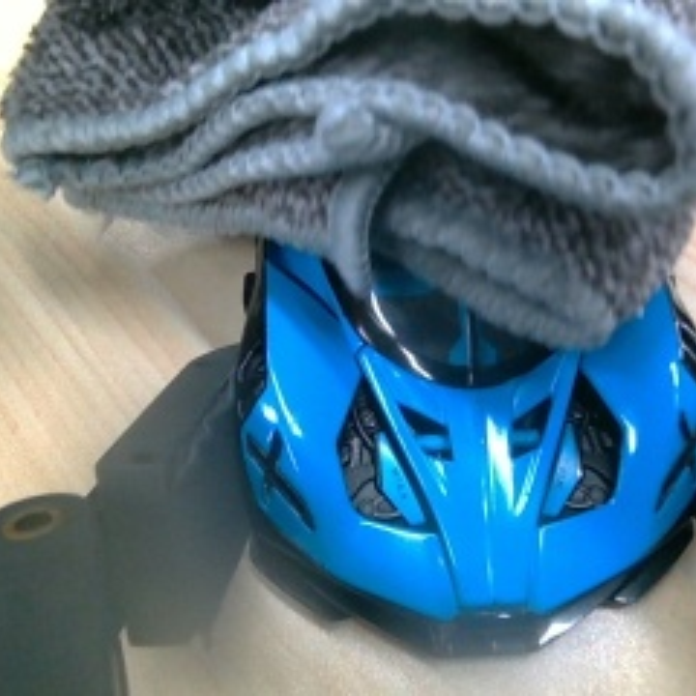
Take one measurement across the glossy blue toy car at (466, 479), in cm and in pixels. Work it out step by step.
Physical size ≈ 3.9 cm
Opposite edges: (448, 654), (484, 323)
Size in pixels = sqrt((484 - 448)^2 + (654 - 323)^2) = 333 px
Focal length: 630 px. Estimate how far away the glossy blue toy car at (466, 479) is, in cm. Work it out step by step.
Depth = focal length * physical size / size in pixels = 630 * 3.9 / 333 = 7.4 cm
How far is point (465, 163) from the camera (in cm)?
6.5
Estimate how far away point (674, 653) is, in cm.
9.2
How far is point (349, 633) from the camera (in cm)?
9.3
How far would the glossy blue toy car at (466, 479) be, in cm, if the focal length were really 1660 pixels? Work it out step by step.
Depth = focal length * physical size / size in pixels = 1660 * 3.9 / 333 = 19.4 cm
